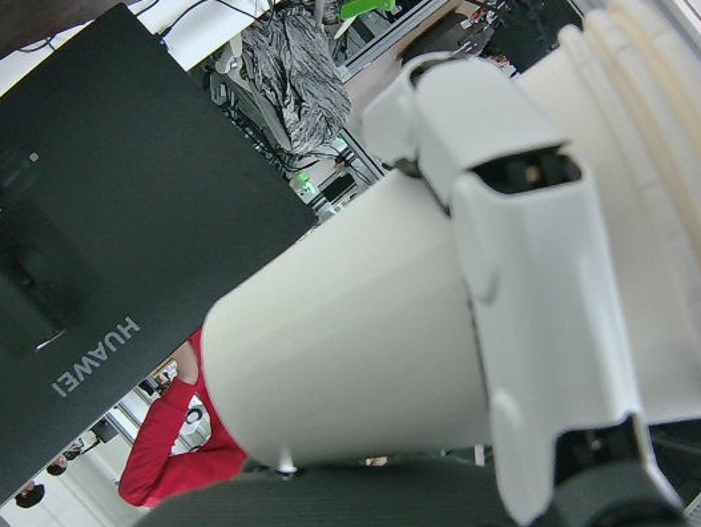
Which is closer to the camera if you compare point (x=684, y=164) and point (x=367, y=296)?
Point (x=684, y=164).

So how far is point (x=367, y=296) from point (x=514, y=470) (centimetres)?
About 3.9 centimeters.

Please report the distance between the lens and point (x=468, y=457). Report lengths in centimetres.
About 12.7 centimeters.

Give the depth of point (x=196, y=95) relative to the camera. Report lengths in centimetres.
64.3 centimeters.

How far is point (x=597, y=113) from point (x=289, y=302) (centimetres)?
About 6.4 centimeters apart.

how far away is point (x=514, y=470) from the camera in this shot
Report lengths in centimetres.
Maybe 8.3 centimeters.

